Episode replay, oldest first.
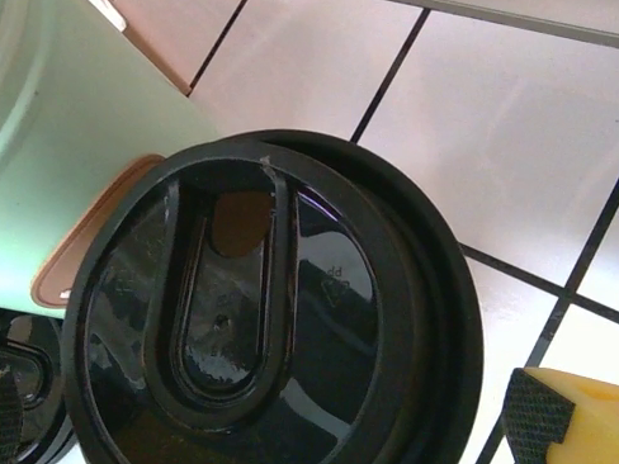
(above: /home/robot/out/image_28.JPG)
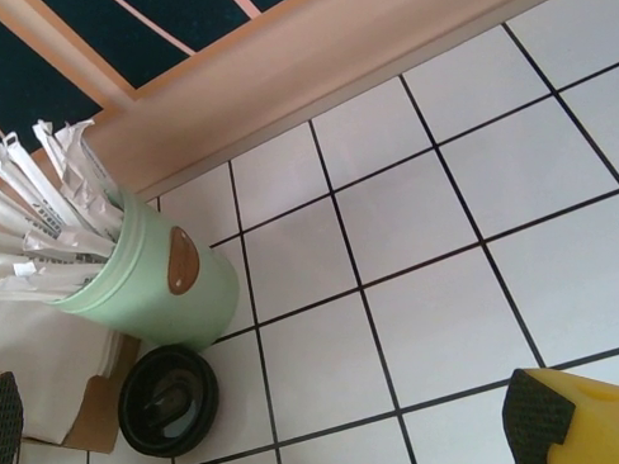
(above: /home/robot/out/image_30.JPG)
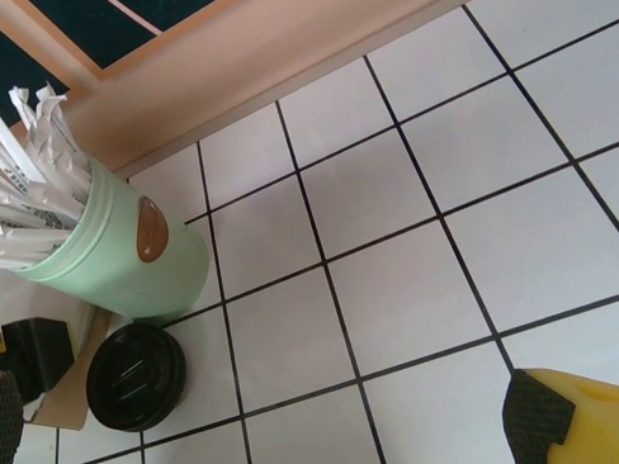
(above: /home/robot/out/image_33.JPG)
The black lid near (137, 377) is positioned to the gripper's left.
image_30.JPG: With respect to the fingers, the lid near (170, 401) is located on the left.
